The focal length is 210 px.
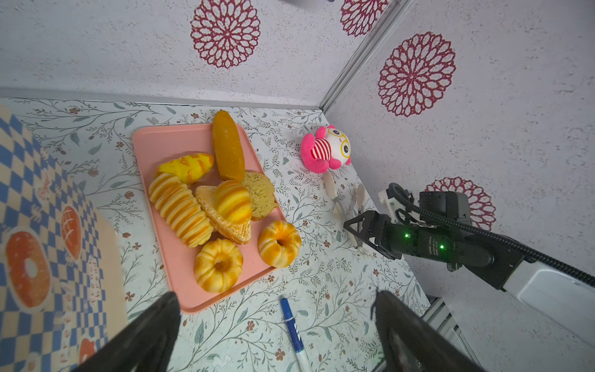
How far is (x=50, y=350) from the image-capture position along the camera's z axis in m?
0.143

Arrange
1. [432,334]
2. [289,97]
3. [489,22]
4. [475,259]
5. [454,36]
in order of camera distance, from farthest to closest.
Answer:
[289,97]
[454,36]
[489,22]
[475,259]
[432,334]

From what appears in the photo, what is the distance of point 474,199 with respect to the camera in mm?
548

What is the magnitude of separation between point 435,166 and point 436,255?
33.4 cm

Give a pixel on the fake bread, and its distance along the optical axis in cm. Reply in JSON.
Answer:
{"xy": [206, 206], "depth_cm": 41.2}

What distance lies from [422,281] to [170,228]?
2.455 feet

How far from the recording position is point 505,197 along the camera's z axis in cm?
50.0

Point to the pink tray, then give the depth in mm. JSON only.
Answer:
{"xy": [154, 145], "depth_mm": 469}

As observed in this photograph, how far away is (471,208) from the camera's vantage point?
0.556 m

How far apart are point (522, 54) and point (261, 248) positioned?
0.679 meters

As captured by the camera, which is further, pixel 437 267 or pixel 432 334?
pixel 437 267

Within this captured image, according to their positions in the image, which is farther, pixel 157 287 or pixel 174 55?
pixel 174 55

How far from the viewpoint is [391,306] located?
0.081 metres

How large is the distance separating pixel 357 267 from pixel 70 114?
73.1 cm

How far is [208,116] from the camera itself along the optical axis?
579 mm

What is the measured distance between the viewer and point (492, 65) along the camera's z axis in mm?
484

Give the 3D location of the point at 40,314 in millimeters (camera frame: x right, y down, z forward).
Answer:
(-161, 82, 140)

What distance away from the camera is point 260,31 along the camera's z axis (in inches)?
21.06

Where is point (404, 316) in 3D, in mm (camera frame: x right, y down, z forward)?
(45, 44, 75)
